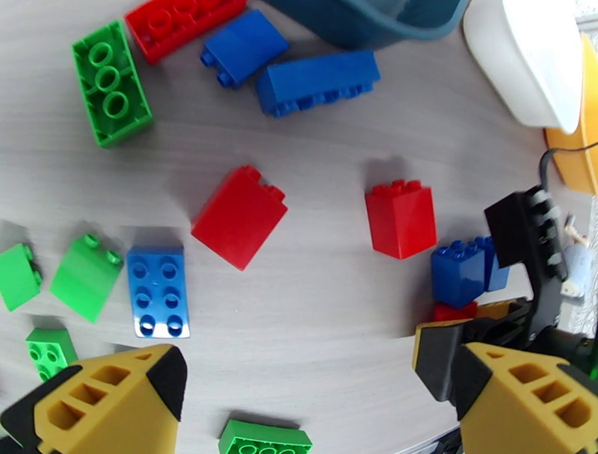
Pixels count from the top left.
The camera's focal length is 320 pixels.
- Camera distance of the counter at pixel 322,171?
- 191 millimeters
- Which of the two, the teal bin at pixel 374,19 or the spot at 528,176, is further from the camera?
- the spot at 528,176
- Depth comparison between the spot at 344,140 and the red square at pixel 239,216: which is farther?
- the spot at 344,140
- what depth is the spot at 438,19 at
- 144 millimeters
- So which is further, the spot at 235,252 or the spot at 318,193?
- the spot at 318,193
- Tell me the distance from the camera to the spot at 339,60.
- 153 millimeters
